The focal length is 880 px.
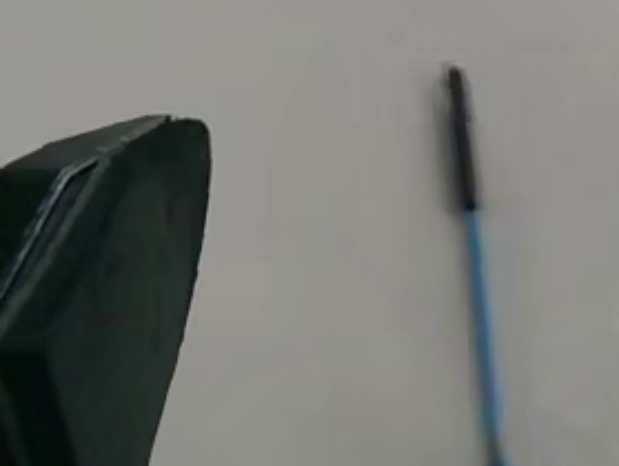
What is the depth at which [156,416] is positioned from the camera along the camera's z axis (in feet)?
0.28

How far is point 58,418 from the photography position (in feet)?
0.22

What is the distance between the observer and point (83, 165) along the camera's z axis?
7.6 centimetres

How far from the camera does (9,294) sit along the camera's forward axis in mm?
66

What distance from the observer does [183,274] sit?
0.10 meters

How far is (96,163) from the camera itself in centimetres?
7.7

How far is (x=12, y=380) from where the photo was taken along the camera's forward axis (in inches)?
2.54
